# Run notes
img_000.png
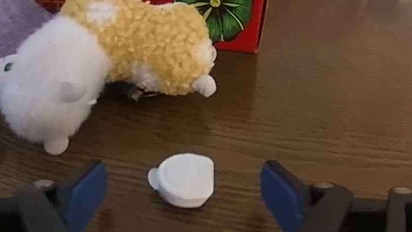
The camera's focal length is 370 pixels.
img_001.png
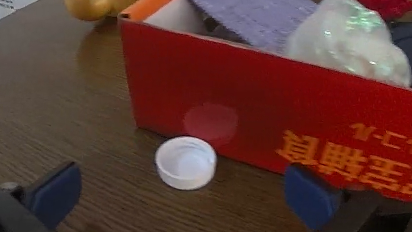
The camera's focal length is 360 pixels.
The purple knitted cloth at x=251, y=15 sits 8.7 inches from the camera.
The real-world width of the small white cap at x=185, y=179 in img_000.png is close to 1.3 inches.
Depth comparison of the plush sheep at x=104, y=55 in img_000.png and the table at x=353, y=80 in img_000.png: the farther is the table.
